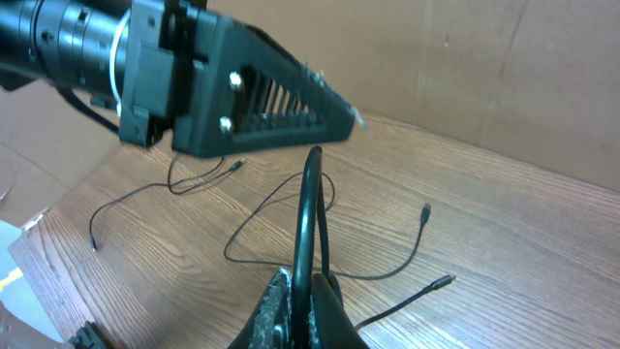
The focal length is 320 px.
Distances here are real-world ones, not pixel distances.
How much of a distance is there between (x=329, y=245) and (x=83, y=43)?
53.5 centimetres

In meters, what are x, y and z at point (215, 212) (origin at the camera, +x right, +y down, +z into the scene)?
(-0.212, 0.092, 0.728)

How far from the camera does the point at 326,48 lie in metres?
0.739

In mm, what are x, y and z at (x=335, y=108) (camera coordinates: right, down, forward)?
(15, -33, 160)

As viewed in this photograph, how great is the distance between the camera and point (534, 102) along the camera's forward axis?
20.82 inches

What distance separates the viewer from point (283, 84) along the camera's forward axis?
15.1 centimetres

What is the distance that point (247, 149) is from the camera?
0.159 metres

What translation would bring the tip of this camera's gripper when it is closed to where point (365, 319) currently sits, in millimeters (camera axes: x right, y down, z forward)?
(99, 213, 434)

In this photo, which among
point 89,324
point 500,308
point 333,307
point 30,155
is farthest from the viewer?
point 30,155

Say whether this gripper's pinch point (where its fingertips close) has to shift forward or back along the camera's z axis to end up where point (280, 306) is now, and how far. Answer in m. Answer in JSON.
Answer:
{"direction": "back", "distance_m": 0.024}

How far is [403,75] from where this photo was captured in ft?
2.159

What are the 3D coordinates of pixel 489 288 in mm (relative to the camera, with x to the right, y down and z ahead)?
(300, 190, 512)

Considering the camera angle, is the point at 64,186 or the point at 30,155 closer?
the point at 30,155

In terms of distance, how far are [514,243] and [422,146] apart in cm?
26.4

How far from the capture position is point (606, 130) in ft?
1.611

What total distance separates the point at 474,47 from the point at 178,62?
53.9 centimetres

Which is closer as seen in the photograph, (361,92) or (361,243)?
(361,243)

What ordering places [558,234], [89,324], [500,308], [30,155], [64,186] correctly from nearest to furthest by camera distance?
[500,308] → [558,234] → [89,324] → [30,155] → [64,186]

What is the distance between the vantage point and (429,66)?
1.978 feet

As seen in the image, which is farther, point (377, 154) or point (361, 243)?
point (377, 154)

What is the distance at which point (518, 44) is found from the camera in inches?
18.81

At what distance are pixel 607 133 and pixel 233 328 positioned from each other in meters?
0.705

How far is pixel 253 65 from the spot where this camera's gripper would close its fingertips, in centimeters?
10.2

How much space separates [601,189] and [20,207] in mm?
1308

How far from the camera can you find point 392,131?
750 millimetres

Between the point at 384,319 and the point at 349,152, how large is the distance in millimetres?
366

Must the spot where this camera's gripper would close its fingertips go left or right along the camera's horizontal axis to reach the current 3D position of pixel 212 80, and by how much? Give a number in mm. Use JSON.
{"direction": "left", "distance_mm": 42}
